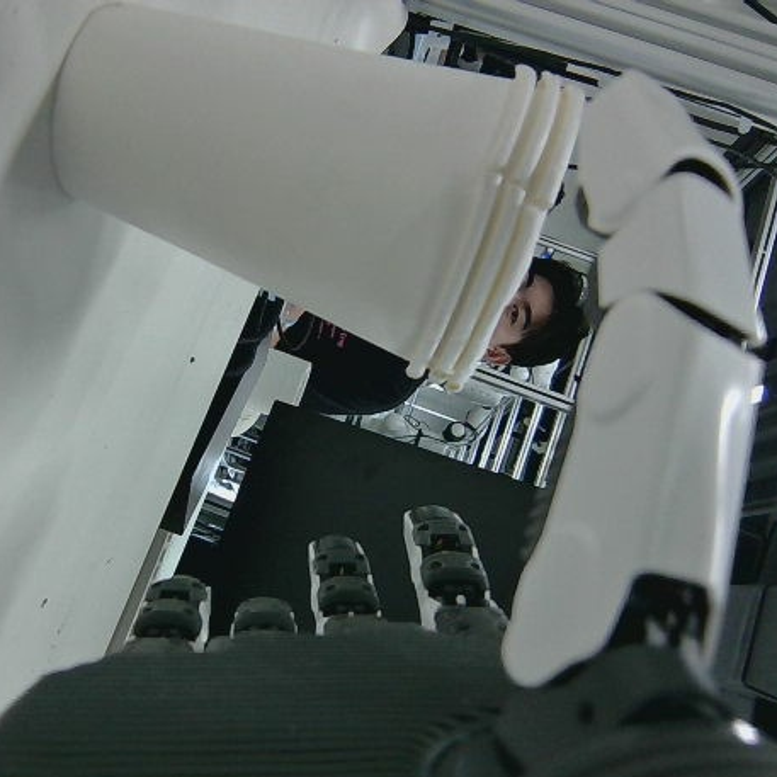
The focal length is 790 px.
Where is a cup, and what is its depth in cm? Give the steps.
Location: (281, 172)
Endpoints: (64, 63), (533, 246)
Apparent size = √((533 - 64)² + (246 - 63)²) = 503 px
Physical size ≈ 11.8 cm
Depth = focal length × physical size / apparent size = 790 × 11.8 / 503 = 18.5 cm
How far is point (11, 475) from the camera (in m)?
0.25
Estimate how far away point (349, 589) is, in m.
0.18
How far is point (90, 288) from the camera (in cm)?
25.3
